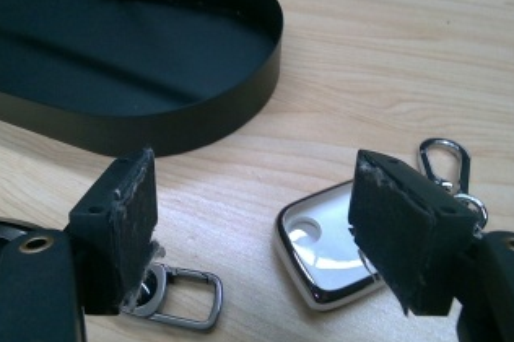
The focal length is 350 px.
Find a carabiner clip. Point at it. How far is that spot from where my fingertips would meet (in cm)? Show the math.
Where the fingertips would meet: pixel (253, 183), depth ≈ 11.2 cm
Carabiner clip: pixel (161, 272), depth ≈ 13.9 cm
Ahead = object depth − fingertip depth = 13.9 − 11.2 = 2.7 cm
Right of the fingertips ≈ -3.4 cm
Down from the fingertips ≈ 3.7 cm
Straight-line distance = √(ahead² + right² + down²) = √(2.7² + (-3.4)² + 3.7²) = 5.7 cm
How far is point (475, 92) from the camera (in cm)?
19.8
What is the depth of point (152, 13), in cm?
26.6
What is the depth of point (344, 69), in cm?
21.7
